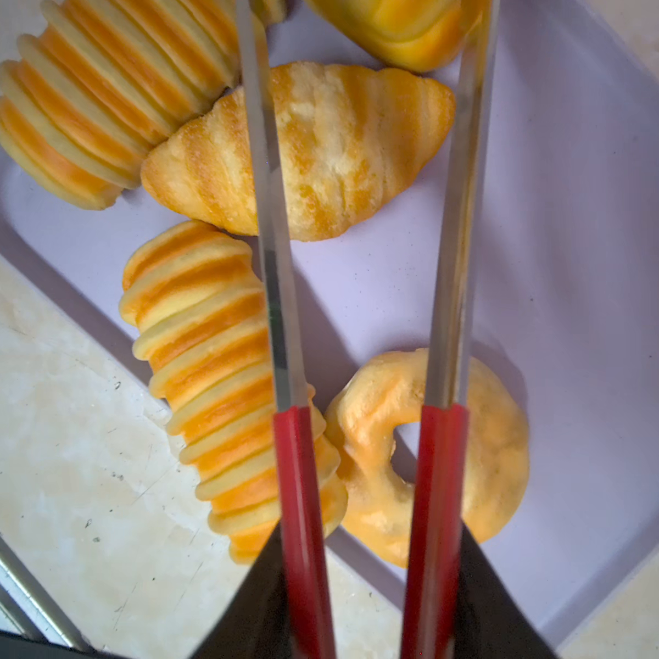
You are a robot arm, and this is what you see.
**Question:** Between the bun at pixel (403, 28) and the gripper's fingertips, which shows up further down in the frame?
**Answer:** In the frame, the gripper's fingertips appear further down.

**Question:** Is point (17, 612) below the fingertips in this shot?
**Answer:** Yes.

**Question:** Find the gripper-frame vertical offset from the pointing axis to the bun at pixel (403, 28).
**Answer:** Nudge it 11.9 cm up.

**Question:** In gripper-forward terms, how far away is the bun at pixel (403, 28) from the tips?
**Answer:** The bun at pixel (403, 28) is 11.9 cm ahead.

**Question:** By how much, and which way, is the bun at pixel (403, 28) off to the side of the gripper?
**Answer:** For the bun at pixel (403, 28): 1.7 cm to the right.

